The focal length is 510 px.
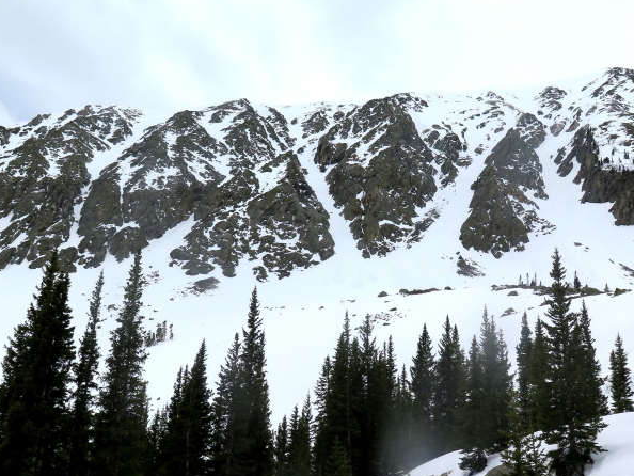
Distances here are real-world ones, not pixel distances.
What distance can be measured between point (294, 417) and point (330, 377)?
845cm

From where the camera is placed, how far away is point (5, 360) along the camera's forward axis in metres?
22.2

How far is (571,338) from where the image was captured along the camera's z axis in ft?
104

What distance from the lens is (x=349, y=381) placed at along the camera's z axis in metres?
48.2

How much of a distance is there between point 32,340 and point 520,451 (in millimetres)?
20534

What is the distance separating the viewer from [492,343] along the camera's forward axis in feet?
184

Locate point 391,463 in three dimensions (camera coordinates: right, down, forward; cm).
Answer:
(745, 2255, 5055)

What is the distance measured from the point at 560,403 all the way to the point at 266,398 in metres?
27.9

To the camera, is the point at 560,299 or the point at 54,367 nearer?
the point at 54,367

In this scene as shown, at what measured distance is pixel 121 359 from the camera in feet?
97.3

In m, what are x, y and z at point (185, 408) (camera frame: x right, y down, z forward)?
(-8.81, 11.45, 34.48)

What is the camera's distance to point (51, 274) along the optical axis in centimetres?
2348

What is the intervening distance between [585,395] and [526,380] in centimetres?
2307

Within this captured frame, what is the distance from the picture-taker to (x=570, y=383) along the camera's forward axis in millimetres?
27587

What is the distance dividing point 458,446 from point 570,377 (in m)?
25.2

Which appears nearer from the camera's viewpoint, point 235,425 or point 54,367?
point 54,367

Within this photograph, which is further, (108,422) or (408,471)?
(408,471)

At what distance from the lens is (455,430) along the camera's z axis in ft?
136

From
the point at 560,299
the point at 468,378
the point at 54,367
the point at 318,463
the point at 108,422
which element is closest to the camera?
the point at 54,367

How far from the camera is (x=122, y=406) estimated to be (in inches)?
1114

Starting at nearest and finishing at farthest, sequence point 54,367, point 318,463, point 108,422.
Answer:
point 54,367, point 108,422, point 318,463

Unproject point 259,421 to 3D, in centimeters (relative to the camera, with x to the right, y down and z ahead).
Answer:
(-448, 1453, 4049)

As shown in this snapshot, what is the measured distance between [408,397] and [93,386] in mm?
46559
